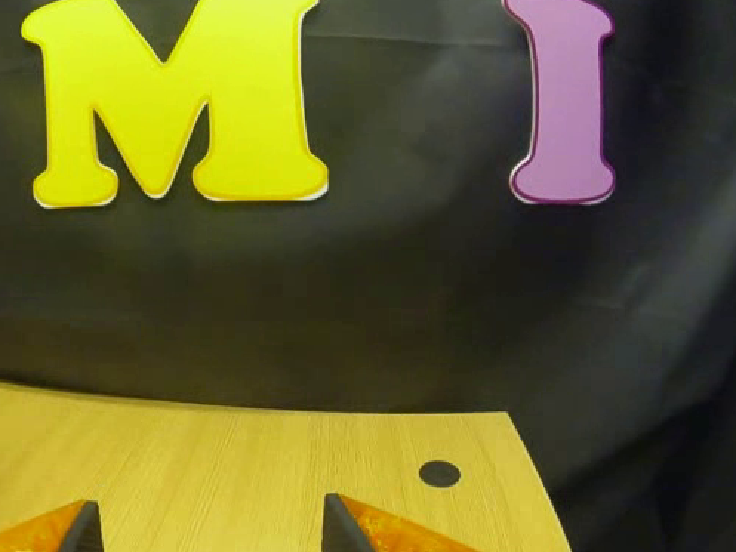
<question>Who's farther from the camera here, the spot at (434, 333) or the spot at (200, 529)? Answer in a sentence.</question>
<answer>Of the spot at (434, 333) and the spot at (200, 529), the more distant from the viewpoint is the spot at (434, 333).</answer>
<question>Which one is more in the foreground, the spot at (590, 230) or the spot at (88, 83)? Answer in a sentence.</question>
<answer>Of the spot at (88, 83) and the spot at (590, 230), the one nearer the lens is the spot at (88, 83).</answer>
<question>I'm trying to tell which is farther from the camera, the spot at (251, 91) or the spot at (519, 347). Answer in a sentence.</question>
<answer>Between the spot at (519, 347) and the spot at (251, 91), the one that lies farther from the camera is the spot at (519, 347).</answer>
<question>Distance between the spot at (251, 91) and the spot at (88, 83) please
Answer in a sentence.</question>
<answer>As the crow flies, the spot at (251, 91) to the spot at (88, 83) is 18.4 centimeters.</answer>
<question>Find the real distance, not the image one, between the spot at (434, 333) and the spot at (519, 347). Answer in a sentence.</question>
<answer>The Euclidean distance from the spot at (434, 333) to the spot at (519, 347) measures 12.6 centimeters.</answer>
